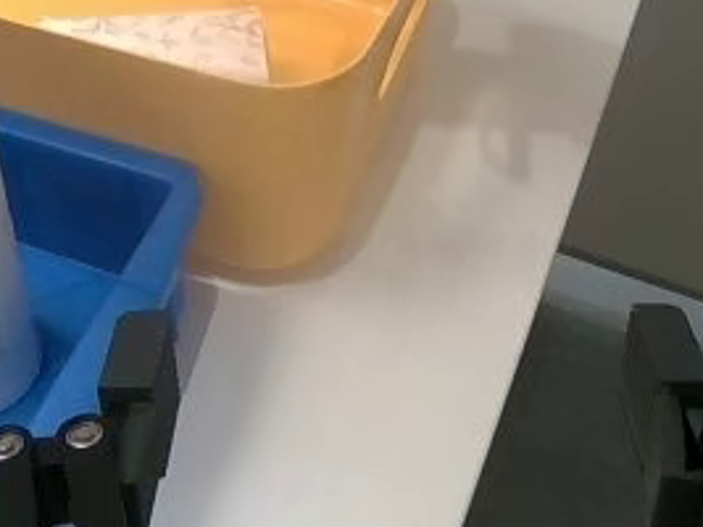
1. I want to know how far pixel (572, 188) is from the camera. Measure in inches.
18.1 inches
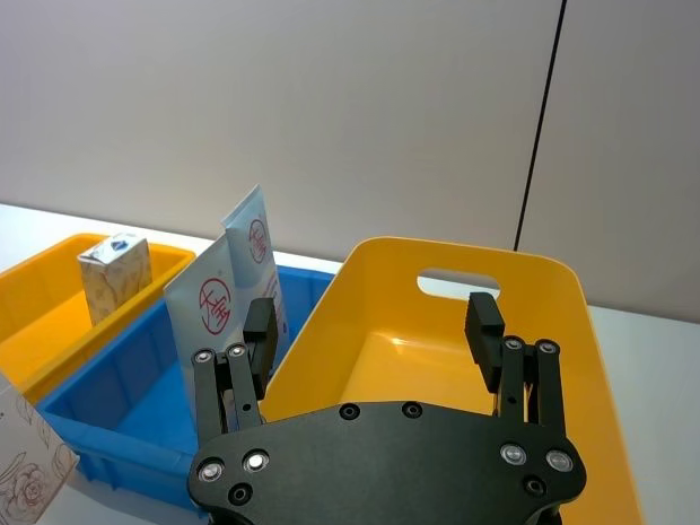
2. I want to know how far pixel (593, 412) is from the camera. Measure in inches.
10.7 inches
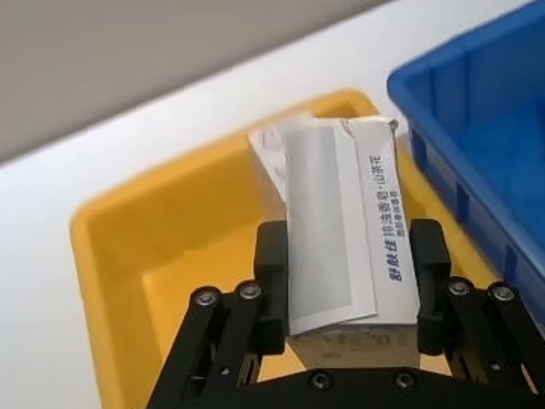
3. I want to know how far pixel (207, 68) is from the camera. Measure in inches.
18.4 inches
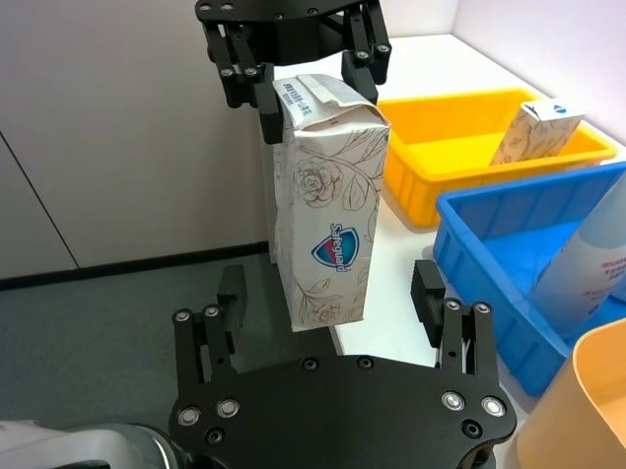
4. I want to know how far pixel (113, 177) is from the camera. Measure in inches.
41.9 inches
